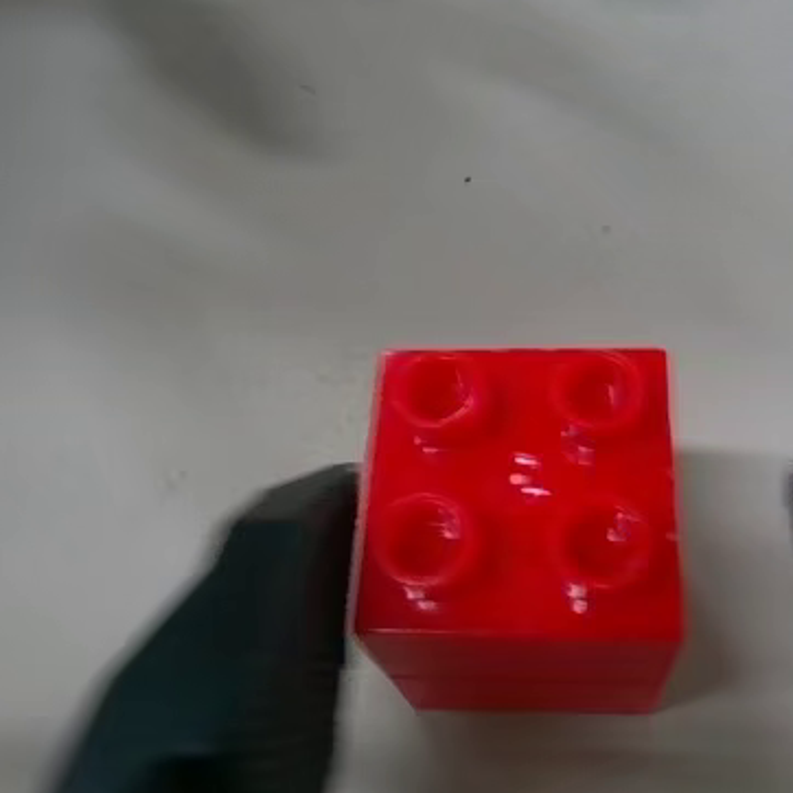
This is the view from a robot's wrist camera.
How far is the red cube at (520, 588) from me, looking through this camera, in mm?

85

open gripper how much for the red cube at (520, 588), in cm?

3.2

